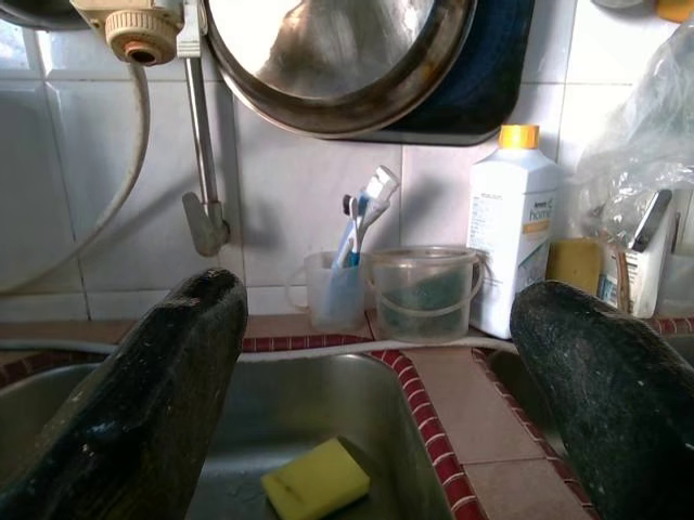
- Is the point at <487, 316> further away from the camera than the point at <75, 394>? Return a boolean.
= true
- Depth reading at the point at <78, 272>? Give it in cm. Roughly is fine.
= 50
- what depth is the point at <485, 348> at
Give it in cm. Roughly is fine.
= 47
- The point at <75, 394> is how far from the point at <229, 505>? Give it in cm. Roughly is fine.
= 47
